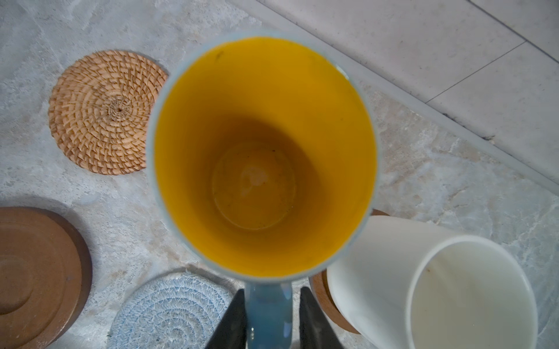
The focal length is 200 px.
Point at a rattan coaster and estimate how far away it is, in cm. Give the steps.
Position in the image: (105, 91)
Edge pixels: (88, 169), (117, 51)
Apparent size = √((117 - 88)² + (169 - 51)²) = 122 px
True size ≈ 10.4 cm
Depth = focal length · true size / apparent size = 200 · 10.4 / 122 = 17.0 cm
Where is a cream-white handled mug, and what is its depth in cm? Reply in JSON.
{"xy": [416, 265], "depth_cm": 10.2}
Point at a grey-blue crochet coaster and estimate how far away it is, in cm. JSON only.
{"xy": [169, 315], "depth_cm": 16.6}
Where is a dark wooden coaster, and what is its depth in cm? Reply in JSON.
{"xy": [45, 259], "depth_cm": 15.4}
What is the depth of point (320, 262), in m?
0.070
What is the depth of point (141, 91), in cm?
18.0
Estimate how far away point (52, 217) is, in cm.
15.8
